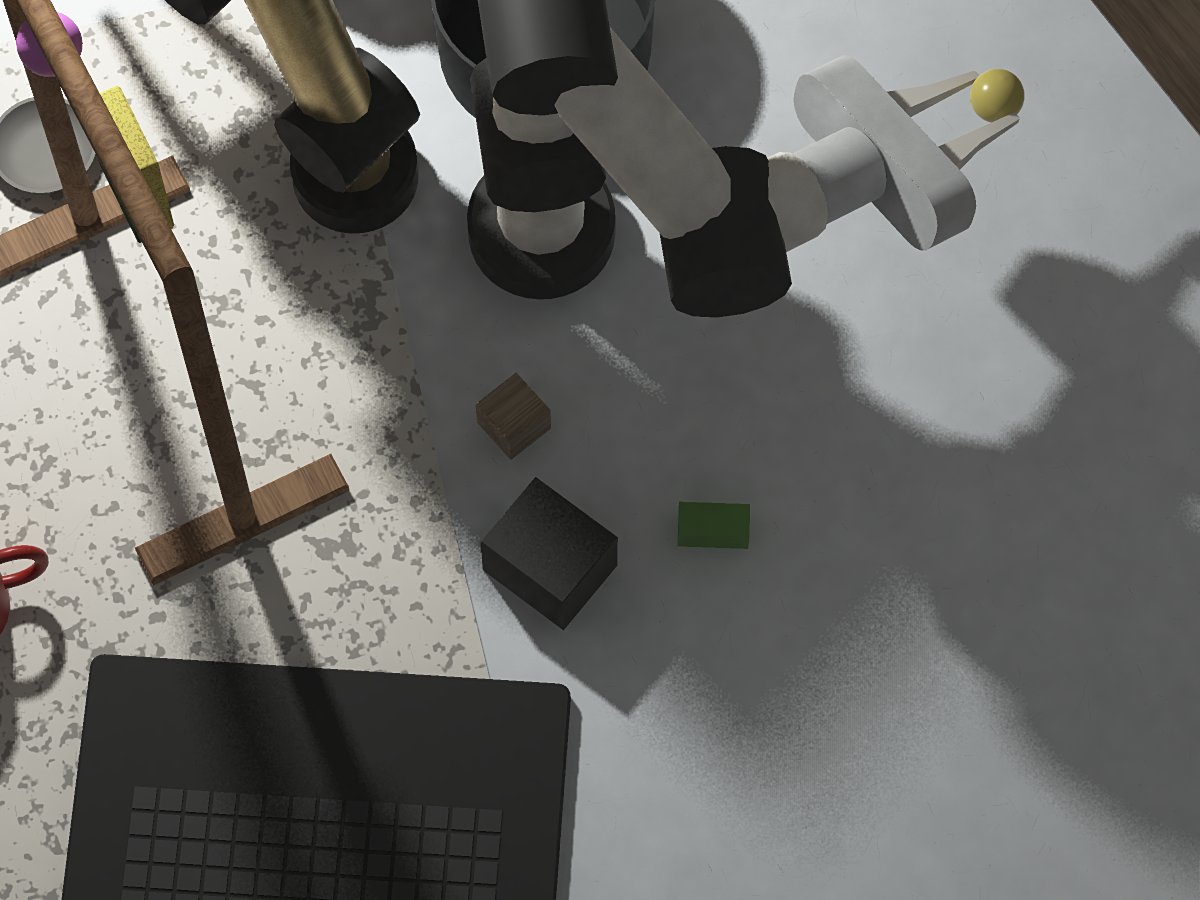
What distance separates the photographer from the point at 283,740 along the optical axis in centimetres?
267.5

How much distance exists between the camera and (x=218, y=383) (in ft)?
8.148

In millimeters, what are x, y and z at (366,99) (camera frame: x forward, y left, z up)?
(2717, 170, 255)

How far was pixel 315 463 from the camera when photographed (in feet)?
9.026

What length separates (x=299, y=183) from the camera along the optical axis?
2.808 m

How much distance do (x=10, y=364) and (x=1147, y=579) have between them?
33.84 inches

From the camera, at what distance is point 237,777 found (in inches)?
104.91

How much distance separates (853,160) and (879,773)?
44.0 cm

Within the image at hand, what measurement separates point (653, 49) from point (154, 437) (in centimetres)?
49.3

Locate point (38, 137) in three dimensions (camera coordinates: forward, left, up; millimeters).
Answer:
(2856, 430, 239)

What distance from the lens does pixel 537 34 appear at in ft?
8.101

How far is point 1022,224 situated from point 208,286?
619 mm

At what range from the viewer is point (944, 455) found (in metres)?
2.767

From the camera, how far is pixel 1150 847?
2.659 metres
